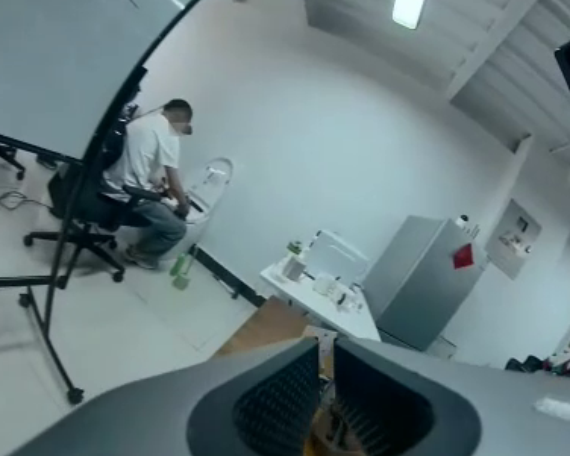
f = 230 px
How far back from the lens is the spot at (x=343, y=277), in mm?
1185 millimeters
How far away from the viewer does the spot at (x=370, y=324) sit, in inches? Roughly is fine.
41 inches
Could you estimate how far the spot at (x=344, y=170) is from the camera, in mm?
1959 millimeters
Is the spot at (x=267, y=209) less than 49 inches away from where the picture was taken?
nope
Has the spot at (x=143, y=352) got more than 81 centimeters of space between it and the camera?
yep
